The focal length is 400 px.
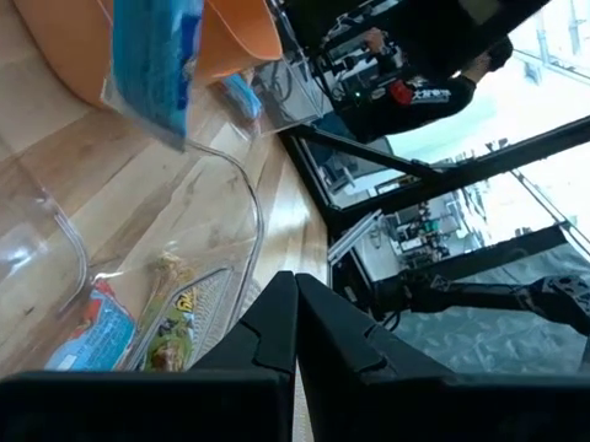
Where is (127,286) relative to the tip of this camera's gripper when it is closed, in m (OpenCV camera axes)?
(-0.103, 0.020, 0.124)

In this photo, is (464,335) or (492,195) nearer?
(464,335)

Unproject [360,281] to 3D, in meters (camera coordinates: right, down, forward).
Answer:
(0.139, 0.130, 0.863)

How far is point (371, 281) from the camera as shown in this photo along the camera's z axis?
35.33 inches

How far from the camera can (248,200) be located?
0.47 meters

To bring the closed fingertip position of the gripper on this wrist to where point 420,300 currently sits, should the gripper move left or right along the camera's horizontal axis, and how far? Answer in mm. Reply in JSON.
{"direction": "right", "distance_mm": 262}

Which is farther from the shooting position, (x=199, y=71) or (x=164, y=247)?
(x=164, y=247)

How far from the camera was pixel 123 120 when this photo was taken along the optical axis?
29.4cm

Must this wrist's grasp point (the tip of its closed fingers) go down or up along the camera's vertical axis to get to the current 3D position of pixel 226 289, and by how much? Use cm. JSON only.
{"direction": "down", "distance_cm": 3.9}

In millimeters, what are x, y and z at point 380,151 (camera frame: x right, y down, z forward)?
(155, -127, 747)

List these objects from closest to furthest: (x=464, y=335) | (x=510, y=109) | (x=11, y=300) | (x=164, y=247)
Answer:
(x=11, y=300) → (x=164, y=247) → (x=464, y=335) → (x=510, y=109)

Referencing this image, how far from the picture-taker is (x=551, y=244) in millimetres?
2297

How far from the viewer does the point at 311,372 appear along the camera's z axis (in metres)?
0.08

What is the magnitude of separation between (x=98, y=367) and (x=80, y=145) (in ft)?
0.46

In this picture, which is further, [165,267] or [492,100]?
[492,100]

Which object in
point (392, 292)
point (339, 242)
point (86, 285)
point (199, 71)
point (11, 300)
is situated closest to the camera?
point (11, 300)

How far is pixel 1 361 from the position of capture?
0.15m

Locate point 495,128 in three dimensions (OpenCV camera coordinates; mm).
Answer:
(1833, -850, 3790)

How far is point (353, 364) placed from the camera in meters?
0.06

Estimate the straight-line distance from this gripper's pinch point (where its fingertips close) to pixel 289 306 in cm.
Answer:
2.8

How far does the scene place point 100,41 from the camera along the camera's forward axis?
22.1 cm

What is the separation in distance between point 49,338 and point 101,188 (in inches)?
4.05

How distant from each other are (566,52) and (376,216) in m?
4.24

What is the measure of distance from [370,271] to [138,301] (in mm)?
736

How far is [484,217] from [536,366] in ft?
8.10

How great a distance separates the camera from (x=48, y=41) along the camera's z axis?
230 millimetres

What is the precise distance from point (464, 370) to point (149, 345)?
218.4 centimetres
